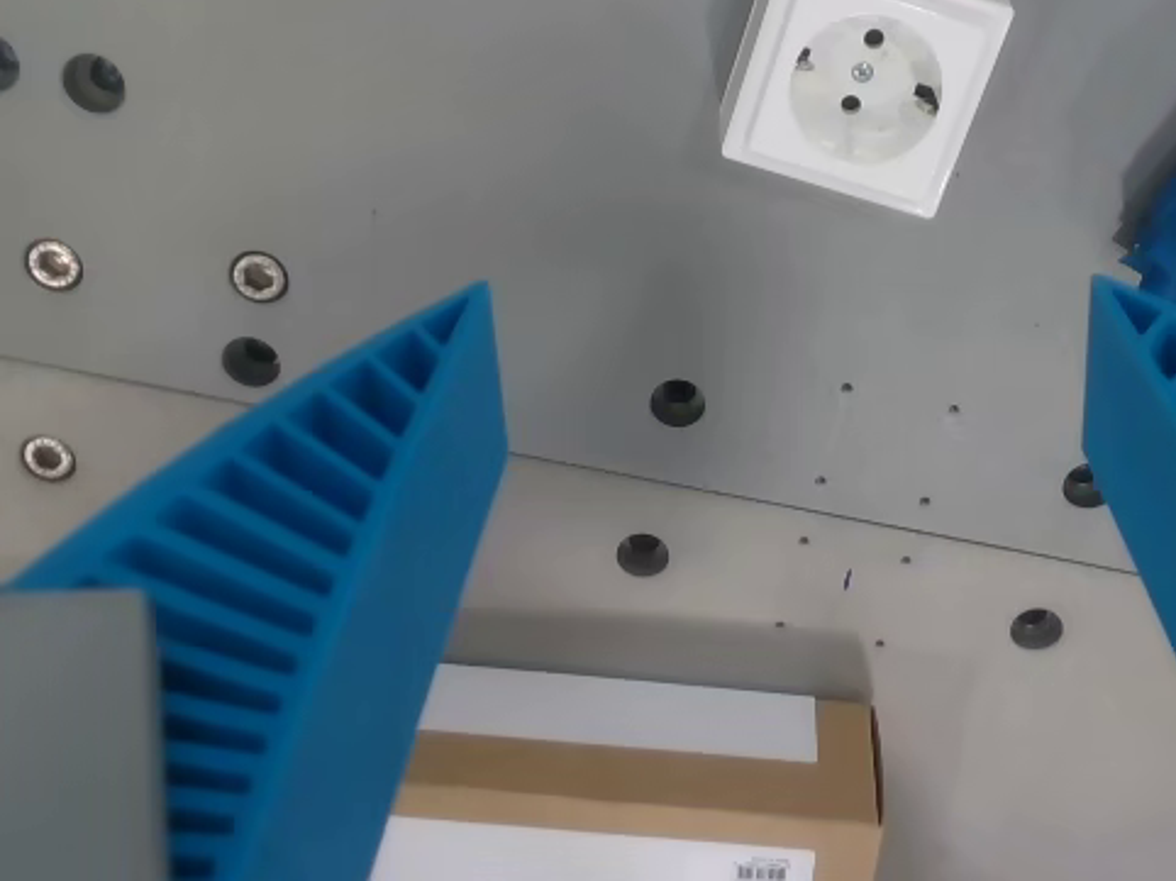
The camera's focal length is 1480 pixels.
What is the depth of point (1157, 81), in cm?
43.3
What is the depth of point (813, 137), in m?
0.391
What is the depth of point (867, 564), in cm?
50.8
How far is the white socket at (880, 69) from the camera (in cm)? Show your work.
Actual size ≈ 6.3 cm
Endpoints: (748, 26), (978, 102)
Size in the image = √((978 − 748)² + (102 − 26)²) = 242 px
Depth = focal length × actual size / size in the image = 1480 × 6.3 / 242 = 38.5 cm
